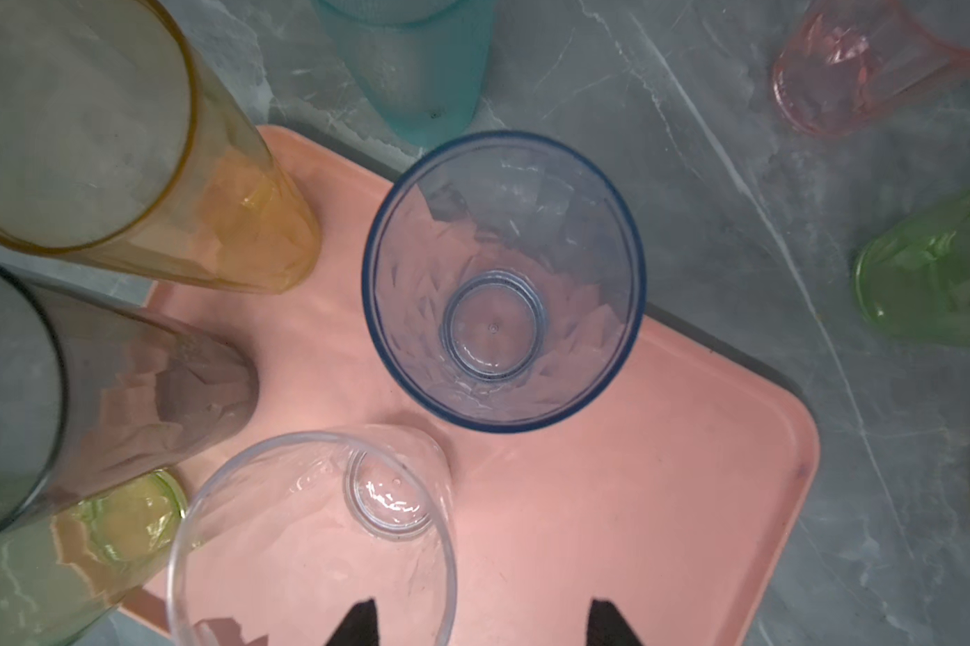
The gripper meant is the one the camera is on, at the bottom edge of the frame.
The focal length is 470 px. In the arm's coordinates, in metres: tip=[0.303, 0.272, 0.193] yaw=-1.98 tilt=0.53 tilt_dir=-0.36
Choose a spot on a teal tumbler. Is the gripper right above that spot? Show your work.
Teal tumbler: at (402, 42)
Going straight down, the gripper lands at: (481, 472)
Offset right in the image ≈ -0.029 m
Offset up in the image ≈ 0.166 m
Image right, in the arm's axes = (cos(yaw), sin(yaw)) = (cos(-1.98), sin(-1.98)) = (-0.398, -0.917)
Image up, in the arm's axes = (-sin(yaw), cos(yaw)) = (0.917, -0.398)
Move = offset right × image right + offset up × image up = -0.029 × (-0.398, -0.917) + 0.166 × (0.917, -0.398) = (0.164, -0.039) m
Goal = tip + move = (0.303, 0.272) + (0.164, -0.039) = (0.467, 0.233) m
Distance to move = √(0.164² + (-0.039)²) = 0.169 m
Lined up (within 0.02 m)? 0.169 ≥ 0.02, so no
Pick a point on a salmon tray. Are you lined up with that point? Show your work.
Salmon tray: at (684, 535)
Going straight down, the gripper lands at: (481, 472)
Offset right in the image ≈ 0.117 m
Offset up in the image ≈ -0.033 m
Image right, in the arm's axes = (cos(yaw), sin(yaw)) = (cos(-1.98), sin(-1.98)) = (-0.398, -0.917)
Image up, in the arm's axes = (-sin(yaw), cos(yaw)) = (0.917, -0.398)
Move = offset right × image right + offset up × image up = 0.117 × (-0.398, -0.917) + (-0.033) × (0.917, -0.398) = (-0.077, -0.094) m
Goal = tip + move = (0.303, 0.272) + (-0.077, -0.094) = (0.226, 0.178) m
Distance to move = √((-0.077)² + (-0.094)²) = 0.122 m
Lined up (within 0.02 m)? 0.122 ≥ 0.02, so no
